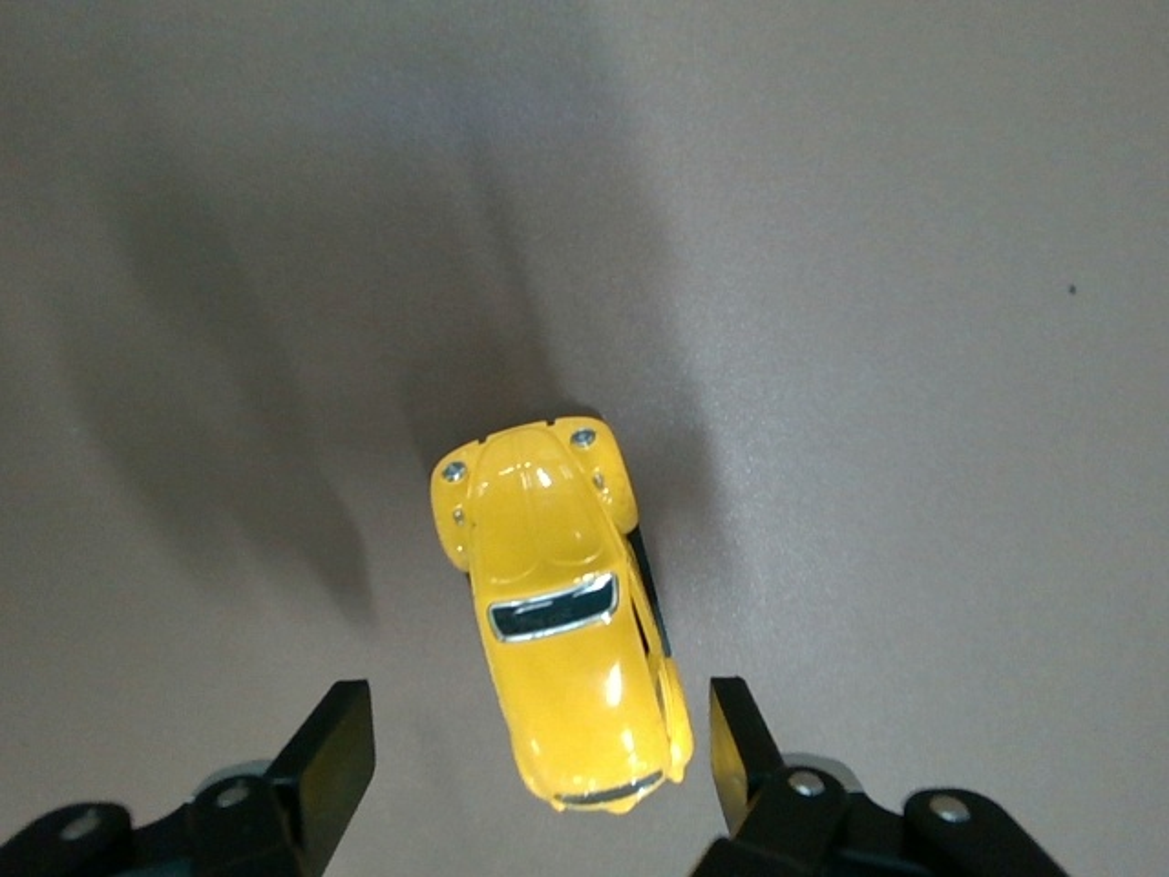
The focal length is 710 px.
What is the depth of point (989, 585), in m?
0.188
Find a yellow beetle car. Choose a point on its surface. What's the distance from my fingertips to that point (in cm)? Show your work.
Where the fingertips would meet: at (542, 698), depth ≈ 16.4 cm
Yellow beetle car: at (534, 503), depth ≈ 14.2 cm
Ahead = object depth - fingertip depth = 14.2 - 16.4 = -2.2 cm
Right of the fingertips ≈ 0.0 cm
Down from the fingertips ≈ -4.7 cm
Distance = sqrt(ahead^2 + right^2 + down^2) = sqrt((-2.2)^2 + 0.0^2 + (-4.7)^2) = 5.2 cm
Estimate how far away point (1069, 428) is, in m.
0.180
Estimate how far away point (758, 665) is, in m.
0.190
